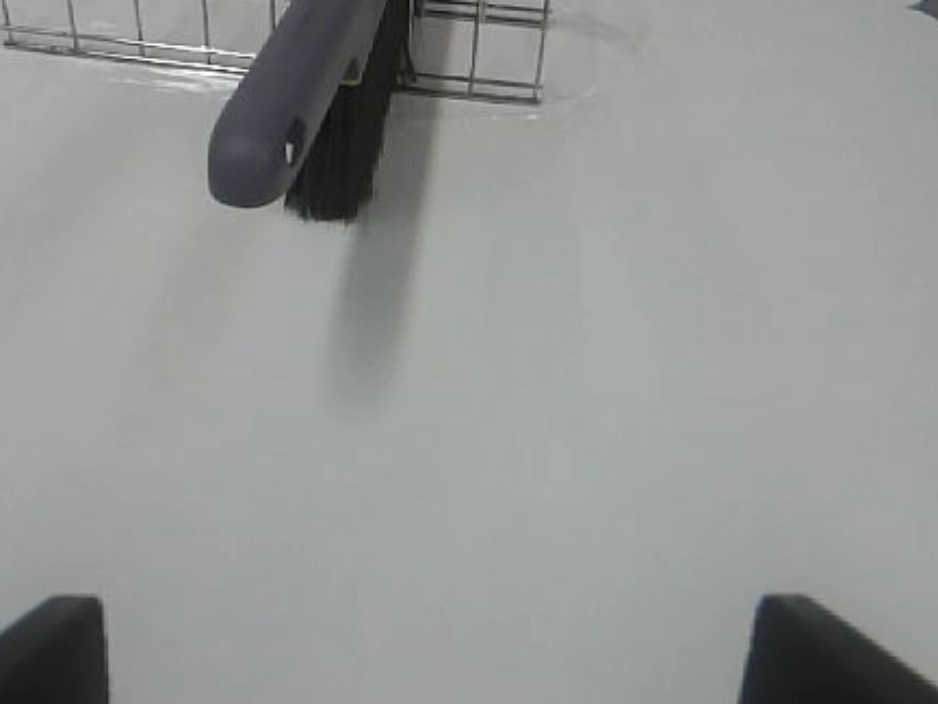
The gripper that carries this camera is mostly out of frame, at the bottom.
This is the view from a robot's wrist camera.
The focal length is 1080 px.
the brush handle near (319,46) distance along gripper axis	32.3 cm.
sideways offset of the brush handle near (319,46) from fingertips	Left: 3.3 cm.
